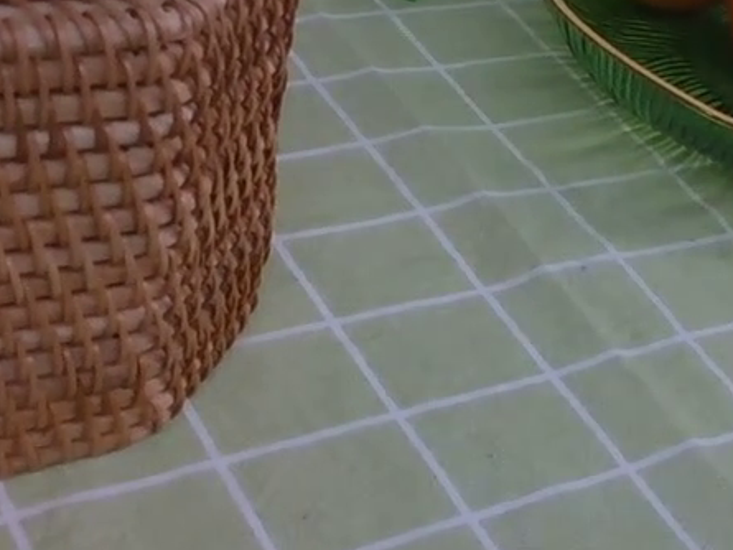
depth of point (440,188)
In mm, please.
Answer: 477mm
How far does point (129,157) lie from the point of view of this shot in mm?
Answer: 315mm
What's the distance from my viewpoint to point (101,501) in mm?
Answer: 361mm
whether point (373,40) is farther from the viewer than point (89,234)
(Y/N)
Answer: Y
Point (101,501) is how far from point (368,430) in mm?
Answer: 70mm
Quick sanity check: point (368,430) more than 270mm out from the camera? (Y/N)
Answer: Y
I'd like to know the distance between point (129,157) and point (89,234). In mm, please.
Answer: 19mm
